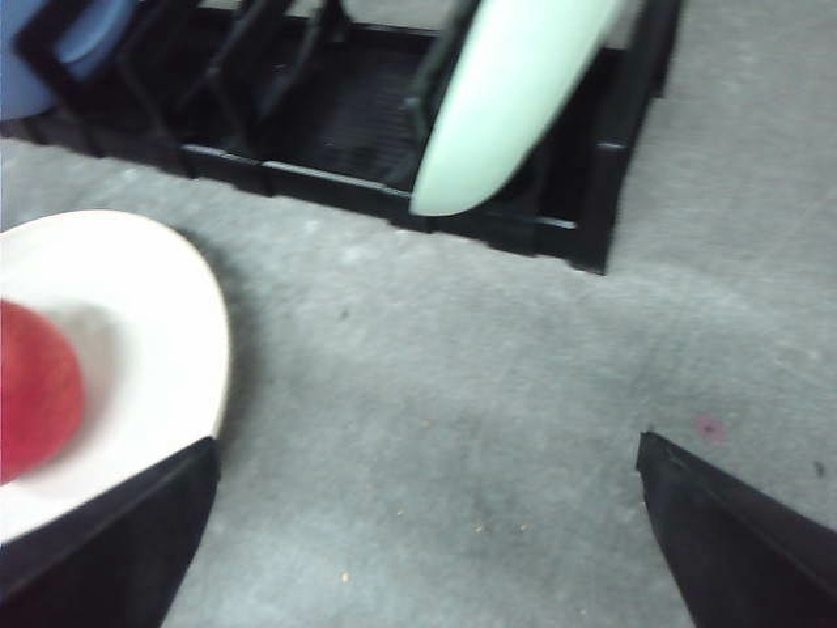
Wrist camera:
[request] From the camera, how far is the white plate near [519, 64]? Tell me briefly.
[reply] Roughly 143 mm.
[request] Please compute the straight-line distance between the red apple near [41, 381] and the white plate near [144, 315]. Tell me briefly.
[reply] I'd say 64 mm.
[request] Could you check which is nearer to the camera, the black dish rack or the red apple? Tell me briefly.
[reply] The red apple is closest.
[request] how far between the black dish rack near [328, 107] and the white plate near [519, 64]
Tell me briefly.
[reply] Around 203 mm.
